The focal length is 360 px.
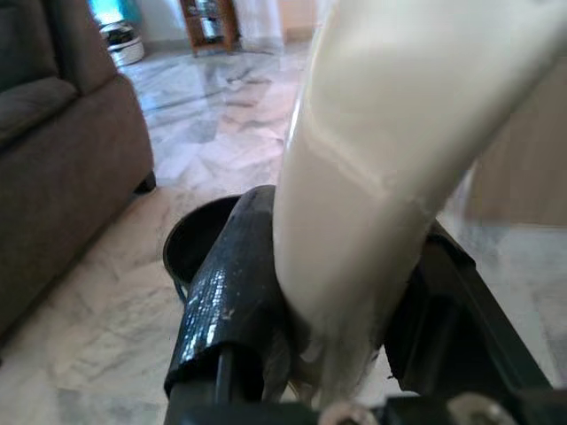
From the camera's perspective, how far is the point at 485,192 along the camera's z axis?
1.012 m

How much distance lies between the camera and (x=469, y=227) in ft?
3.496

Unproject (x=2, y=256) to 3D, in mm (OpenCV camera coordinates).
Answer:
(-681, 121, 865)

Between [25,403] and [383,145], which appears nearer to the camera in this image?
[383,145]

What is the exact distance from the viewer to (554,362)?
77.9 cm

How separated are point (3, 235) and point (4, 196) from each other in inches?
3.71

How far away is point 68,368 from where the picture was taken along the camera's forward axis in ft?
3.019

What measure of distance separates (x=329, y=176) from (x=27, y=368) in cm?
117.5

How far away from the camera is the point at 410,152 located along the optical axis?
0.230ft

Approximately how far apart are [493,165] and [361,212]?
40.78 inches

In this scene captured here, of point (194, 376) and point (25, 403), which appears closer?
point (194, 376)

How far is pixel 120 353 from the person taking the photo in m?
0.929

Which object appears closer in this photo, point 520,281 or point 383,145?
point 383,145

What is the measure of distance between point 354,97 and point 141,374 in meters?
0.989

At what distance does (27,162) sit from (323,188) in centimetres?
105.0

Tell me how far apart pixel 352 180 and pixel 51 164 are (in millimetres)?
1091

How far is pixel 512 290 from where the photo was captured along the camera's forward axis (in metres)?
0.896

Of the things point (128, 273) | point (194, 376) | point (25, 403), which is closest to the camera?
point (194, 376)

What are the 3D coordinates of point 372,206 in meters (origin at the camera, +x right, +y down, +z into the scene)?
(0.019, 0.000, 0.076)

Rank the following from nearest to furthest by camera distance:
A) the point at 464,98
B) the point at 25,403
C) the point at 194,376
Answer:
the point at 464,98 < the point at 194,376 < the point at 25,403

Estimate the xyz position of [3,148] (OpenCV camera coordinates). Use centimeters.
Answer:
(-67.1, -13.8, 85.5)

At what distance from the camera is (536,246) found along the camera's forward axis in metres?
0.978

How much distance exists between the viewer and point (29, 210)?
0.915 m
